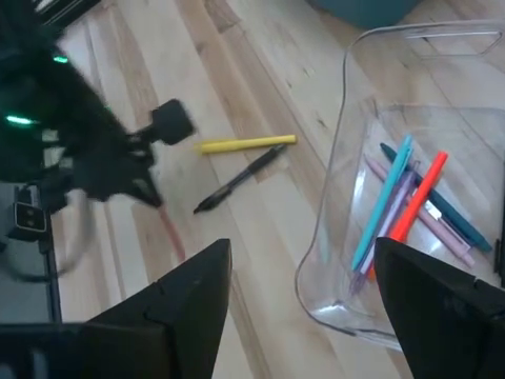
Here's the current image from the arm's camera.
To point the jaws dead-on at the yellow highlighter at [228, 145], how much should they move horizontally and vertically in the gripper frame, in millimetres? 65mm left / 43mm down
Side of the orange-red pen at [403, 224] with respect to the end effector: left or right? right
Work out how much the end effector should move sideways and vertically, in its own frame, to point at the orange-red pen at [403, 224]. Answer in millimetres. 116mm right / 88mm down
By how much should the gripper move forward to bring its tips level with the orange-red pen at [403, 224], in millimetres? roughly 199mm
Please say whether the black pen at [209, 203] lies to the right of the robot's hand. no
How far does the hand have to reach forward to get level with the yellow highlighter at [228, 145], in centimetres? roughly 33.6cm
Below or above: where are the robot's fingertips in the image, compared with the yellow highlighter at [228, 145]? below
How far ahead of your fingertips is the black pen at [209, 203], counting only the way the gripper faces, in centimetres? roughly 29.5cm
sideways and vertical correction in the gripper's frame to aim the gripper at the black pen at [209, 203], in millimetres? 86mm left / 107mm down
